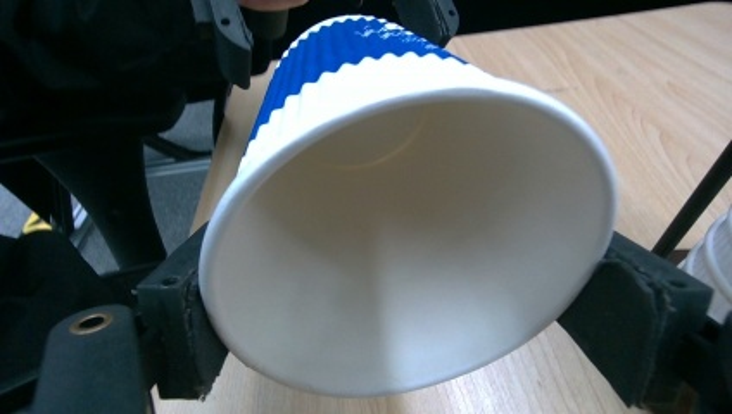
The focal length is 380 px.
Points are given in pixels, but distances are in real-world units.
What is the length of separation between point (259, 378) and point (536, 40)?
1.472 feet

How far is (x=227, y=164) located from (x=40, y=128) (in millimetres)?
175

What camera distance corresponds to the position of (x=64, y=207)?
3.547ft

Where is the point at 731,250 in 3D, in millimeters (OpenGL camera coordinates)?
(132, -16, -134)

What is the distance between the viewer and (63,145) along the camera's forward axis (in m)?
0.348

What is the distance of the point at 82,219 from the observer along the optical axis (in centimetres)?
120.0

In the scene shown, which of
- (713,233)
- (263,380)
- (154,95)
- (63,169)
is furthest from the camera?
(63,169)

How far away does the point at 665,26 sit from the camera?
16.88 inches

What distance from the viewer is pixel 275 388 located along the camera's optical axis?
18.0cm

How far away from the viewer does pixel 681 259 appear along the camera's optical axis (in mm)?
208

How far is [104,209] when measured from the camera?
16.76 inches

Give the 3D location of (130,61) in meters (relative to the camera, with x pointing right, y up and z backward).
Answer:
(-0.183, 0.113, -0.290)

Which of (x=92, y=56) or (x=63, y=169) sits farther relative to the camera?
(x=63, y=169)

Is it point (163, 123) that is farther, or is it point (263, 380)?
point (163, 123)

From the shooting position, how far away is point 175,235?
1126 millimetres

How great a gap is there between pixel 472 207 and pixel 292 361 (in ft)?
0.174

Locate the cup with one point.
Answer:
(406, 259)

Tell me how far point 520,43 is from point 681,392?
0.443 meters
